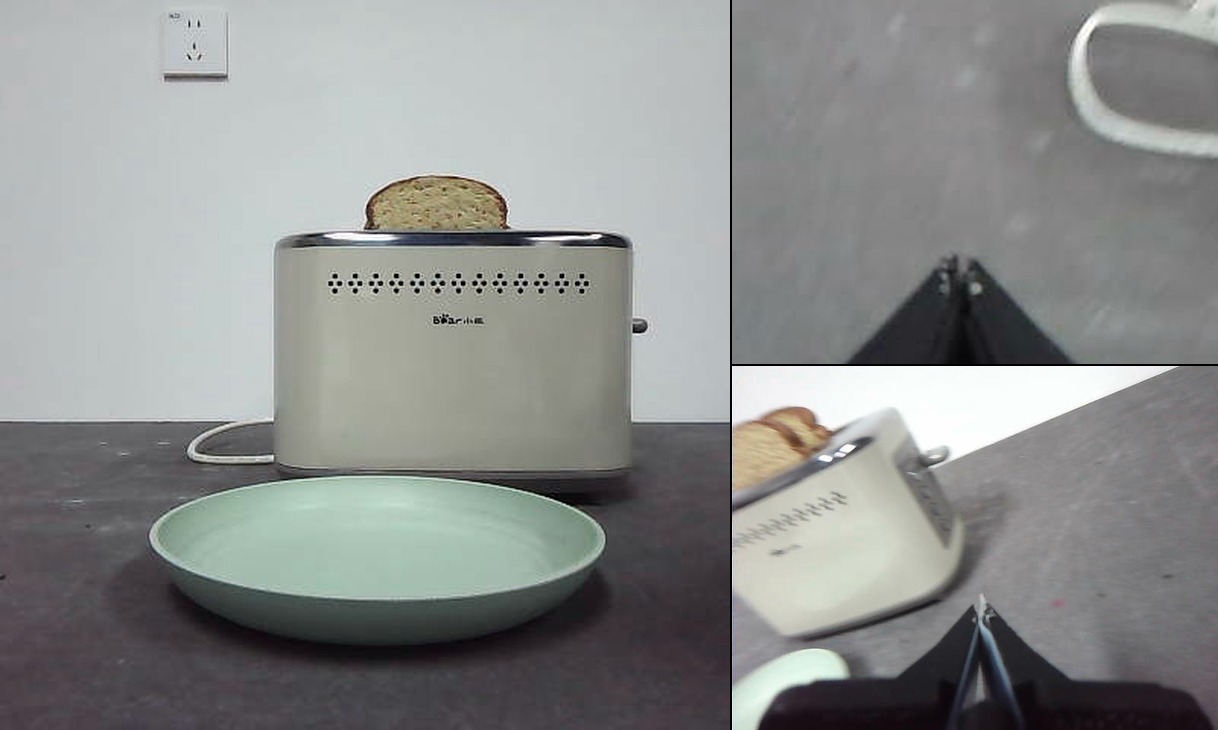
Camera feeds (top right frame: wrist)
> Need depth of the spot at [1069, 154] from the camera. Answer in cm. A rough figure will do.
50 cm
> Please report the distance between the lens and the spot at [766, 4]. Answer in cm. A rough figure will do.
61 cm
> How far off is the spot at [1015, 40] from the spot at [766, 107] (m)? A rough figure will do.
0.22 m
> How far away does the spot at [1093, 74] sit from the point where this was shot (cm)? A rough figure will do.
61 cm
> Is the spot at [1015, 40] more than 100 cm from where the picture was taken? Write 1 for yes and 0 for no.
0
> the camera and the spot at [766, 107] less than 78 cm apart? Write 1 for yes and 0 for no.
1
